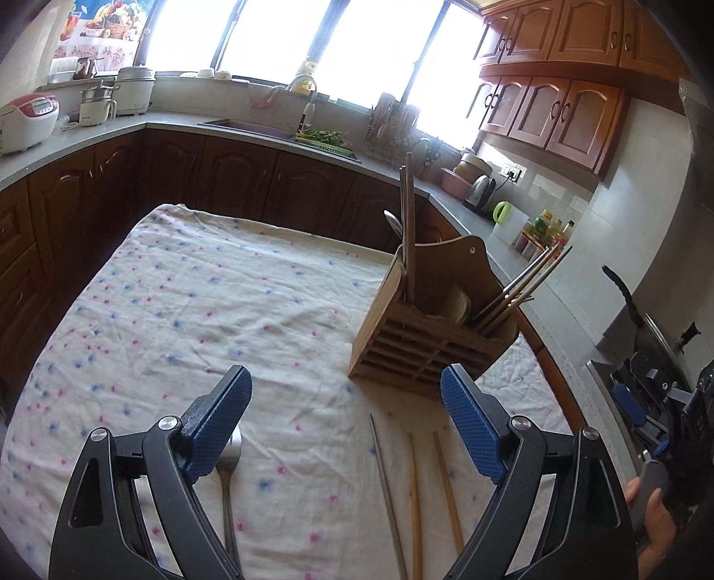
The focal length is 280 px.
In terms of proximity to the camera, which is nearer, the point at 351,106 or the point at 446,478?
the point at 446,478

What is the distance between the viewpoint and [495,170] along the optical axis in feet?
4.926

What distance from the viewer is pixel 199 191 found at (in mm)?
1120

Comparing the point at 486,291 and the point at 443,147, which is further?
the point at 443,147

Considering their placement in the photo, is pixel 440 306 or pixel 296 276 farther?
pixel 296 276

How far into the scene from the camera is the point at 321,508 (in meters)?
0.176

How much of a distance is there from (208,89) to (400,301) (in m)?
1.839

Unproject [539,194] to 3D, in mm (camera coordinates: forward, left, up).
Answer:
(1127, -1042, 523)

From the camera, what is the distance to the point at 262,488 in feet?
0.573

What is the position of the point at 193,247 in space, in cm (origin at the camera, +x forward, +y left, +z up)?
(37.6, 23.0, 7.0)

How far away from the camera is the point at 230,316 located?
1.005 ft

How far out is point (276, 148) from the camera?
1.042m

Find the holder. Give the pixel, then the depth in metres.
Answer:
(429, 344), 0.260 metres

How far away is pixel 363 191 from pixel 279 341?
103.9cm

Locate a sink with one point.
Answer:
(250,127)

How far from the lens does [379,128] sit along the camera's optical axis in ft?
4.367

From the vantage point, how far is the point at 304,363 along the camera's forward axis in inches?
11.59

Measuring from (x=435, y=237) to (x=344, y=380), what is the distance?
3.091 feet

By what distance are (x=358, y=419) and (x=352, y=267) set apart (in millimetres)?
285
